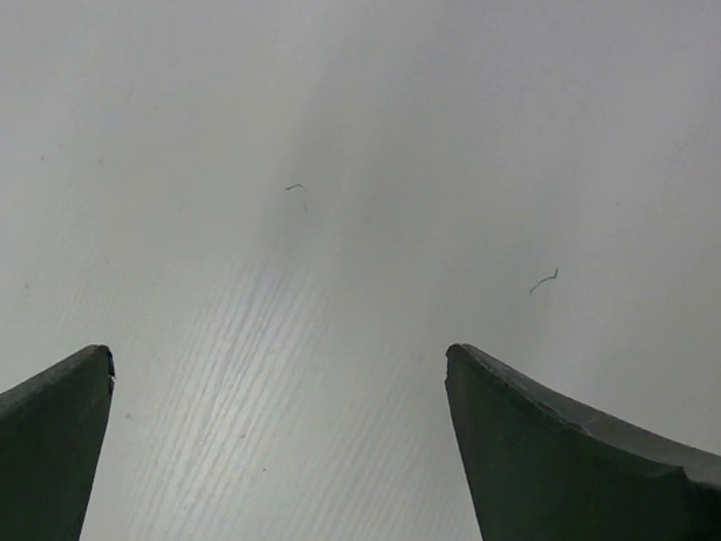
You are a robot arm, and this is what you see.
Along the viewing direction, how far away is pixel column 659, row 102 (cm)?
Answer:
29.9 cm
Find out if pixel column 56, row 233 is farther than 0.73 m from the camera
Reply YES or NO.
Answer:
NO
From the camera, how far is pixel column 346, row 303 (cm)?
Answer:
30.7 cm
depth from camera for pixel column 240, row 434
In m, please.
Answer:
0.306 m
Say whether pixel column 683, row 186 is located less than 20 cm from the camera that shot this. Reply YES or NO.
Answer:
NO
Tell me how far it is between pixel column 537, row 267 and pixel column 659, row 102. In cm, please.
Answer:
9.6 cm
